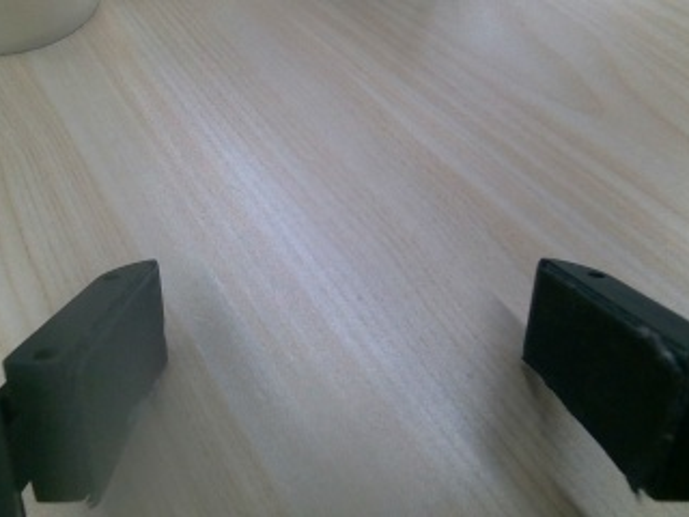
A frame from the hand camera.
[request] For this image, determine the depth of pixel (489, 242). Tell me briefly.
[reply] Pixel (489, 242) has a depth from the camera of 0.121 m.
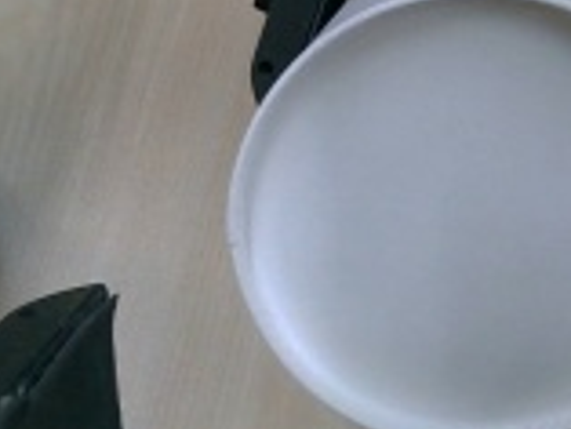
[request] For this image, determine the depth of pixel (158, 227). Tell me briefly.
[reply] Pixel (158, 227) has a depth from the camera of 0.221 m.
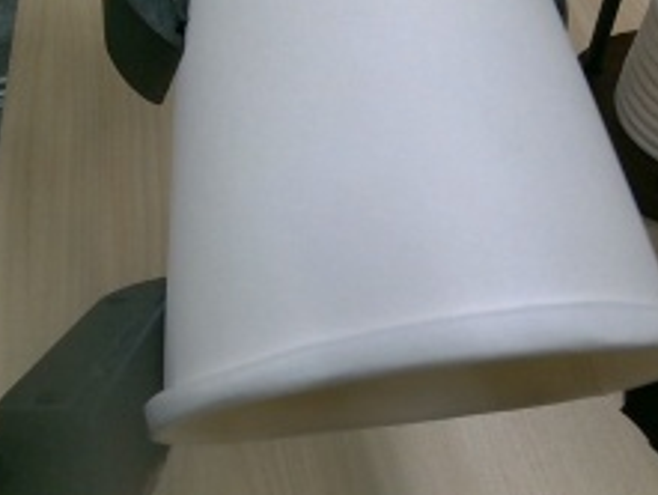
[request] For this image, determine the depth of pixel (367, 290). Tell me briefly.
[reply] Pixel (367, 290) has a depth from the camera of 0.058 m.
